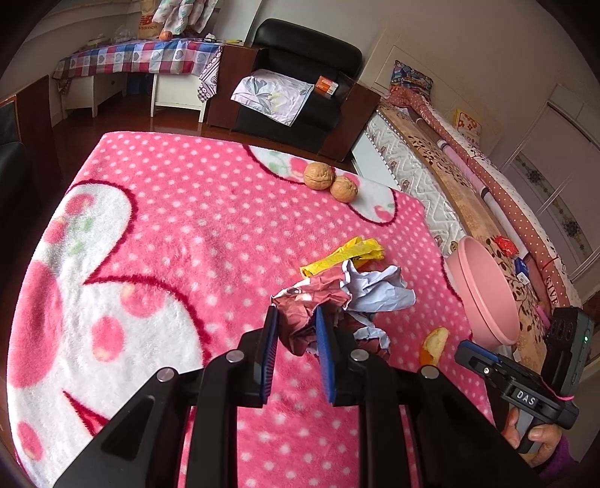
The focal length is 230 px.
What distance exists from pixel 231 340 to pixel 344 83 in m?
1.536

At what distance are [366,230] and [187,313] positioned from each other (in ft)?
0.745

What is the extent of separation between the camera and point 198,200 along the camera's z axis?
209mm

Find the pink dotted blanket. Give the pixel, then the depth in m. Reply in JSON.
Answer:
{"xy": [168, 233], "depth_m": 0.177}

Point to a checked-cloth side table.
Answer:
[142,60]

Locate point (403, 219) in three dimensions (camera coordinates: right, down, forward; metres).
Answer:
(0.166, -0.057, 0.336)

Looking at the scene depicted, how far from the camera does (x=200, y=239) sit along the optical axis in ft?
0.609

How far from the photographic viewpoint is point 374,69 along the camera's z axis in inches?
51.03

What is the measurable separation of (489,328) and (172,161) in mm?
473

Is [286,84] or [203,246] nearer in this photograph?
[203,246]

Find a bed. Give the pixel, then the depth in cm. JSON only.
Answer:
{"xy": [468, 180], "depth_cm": 80.0}

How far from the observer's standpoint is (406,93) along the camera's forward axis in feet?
3.952

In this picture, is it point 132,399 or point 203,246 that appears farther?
point 203,246

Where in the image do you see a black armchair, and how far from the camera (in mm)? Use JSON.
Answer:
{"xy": [296, 86], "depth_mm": 1051}

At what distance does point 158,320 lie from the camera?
0.448 ft

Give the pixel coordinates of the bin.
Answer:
(483,293)

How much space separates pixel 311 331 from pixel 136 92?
215.5 centimetres

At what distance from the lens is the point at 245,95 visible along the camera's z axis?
989 mm

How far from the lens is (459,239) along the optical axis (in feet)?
1.975

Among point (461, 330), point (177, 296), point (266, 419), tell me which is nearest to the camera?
point (266, 419)

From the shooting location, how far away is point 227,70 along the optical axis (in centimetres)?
88.6

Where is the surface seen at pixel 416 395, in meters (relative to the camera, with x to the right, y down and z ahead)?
(0.040, 0.048, 0.061)
